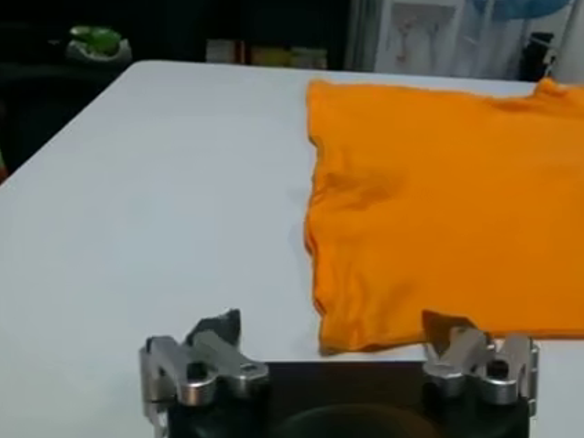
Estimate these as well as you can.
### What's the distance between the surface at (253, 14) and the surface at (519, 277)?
That's roughly 1.78 metres.

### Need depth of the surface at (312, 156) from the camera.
The surface at (312, 156) sits about 0.42 metres away.

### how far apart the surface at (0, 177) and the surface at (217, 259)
I'd say 1.58 metres.

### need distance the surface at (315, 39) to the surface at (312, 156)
Straight line: 1.59 metres.

